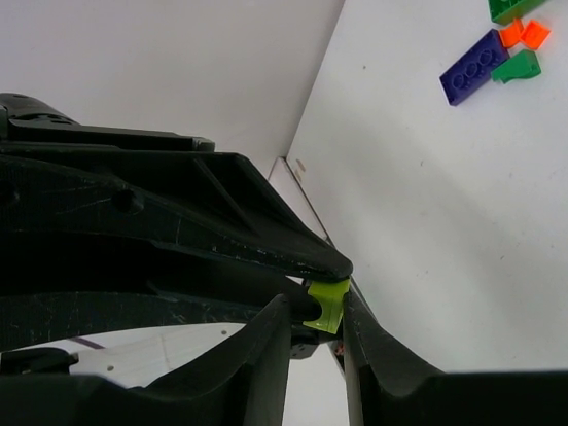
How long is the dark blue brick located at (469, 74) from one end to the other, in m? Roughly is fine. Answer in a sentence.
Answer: The physical length of the dark blue brick located at (469, 74) comes to roughly 0.06 metres.
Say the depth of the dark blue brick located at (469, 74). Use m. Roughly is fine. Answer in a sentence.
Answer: The camera is separated from the dark blue brick located at (469, 74) by 0.36 metres.
